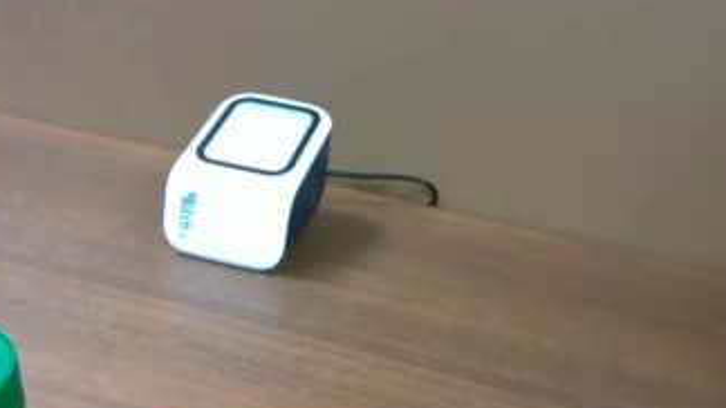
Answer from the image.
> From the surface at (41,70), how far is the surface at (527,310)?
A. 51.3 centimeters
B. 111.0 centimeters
A
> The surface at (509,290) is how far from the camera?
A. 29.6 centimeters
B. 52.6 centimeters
B
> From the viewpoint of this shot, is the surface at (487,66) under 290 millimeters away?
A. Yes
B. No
B
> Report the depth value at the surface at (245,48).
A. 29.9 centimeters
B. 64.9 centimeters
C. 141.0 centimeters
B
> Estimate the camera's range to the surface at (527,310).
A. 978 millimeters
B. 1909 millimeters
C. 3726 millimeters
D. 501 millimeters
D
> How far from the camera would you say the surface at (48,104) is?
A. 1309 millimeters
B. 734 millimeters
B
